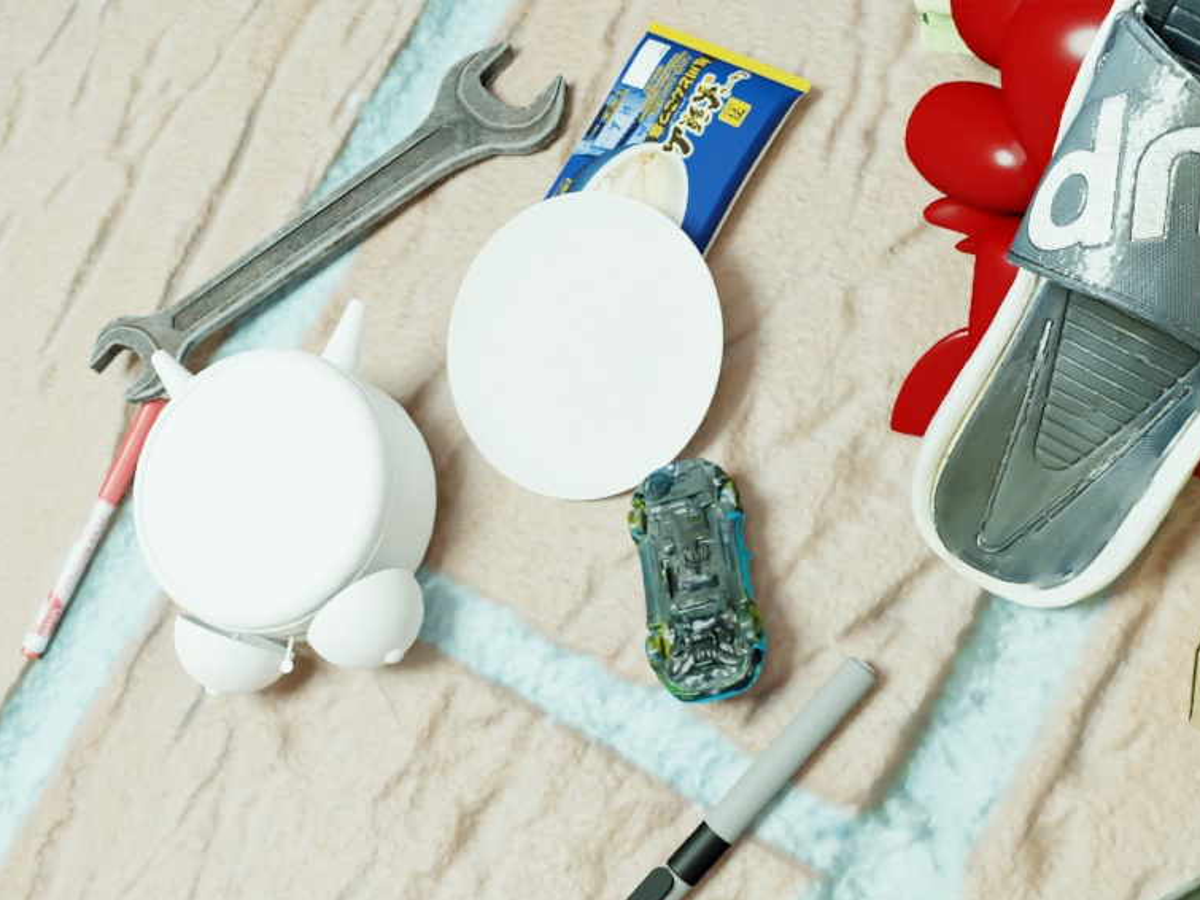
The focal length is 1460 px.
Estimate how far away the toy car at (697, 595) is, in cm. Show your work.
Endpoints: (672, 462), (717, 700)
Physical span ~ 10.0 cm
Span in the image = sqrt((717 - 672)**2 + (700 - 462)**2) = 242 px
Distance from the camera = focal length * physical span / span in the image = 1460 * 10.0 / 242 = 60.3 cm
